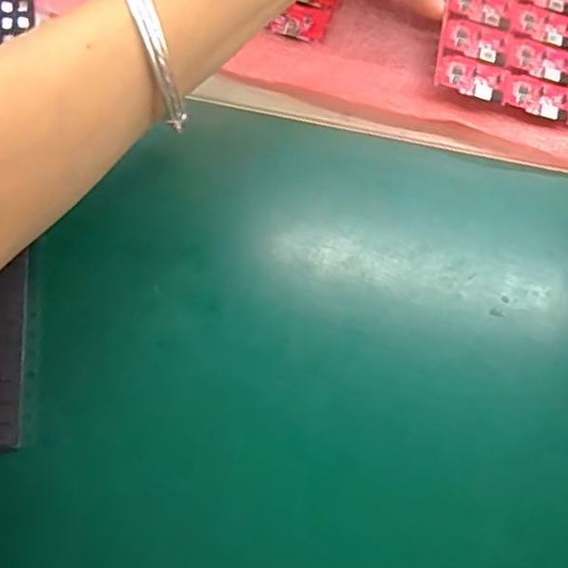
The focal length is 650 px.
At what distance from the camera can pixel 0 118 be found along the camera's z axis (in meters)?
0.21

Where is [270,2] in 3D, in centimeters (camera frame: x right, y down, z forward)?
(-0.6, -11.9, 26.1)

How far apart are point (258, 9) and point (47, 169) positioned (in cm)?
10.8

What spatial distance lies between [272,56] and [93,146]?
12.5cm

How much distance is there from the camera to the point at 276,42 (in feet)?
1.10

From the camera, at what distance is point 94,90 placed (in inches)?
9.06

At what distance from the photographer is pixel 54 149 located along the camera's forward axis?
0.761 ft

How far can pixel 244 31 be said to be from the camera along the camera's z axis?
26.4 cm

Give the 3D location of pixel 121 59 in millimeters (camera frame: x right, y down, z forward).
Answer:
(-61, -84, 231)

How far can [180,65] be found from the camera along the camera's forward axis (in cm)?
24.8

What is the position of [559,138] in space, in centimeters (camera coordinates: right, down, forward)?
(13.8, -7.4, 32.4)

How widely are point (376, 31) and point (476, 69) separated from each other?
0.06 meters

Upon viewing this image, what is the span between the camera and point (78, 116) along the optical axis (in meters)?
0.23

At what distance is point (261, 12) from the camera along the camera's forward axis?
262 millimetres

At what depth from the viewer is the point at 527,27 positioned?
0.33m
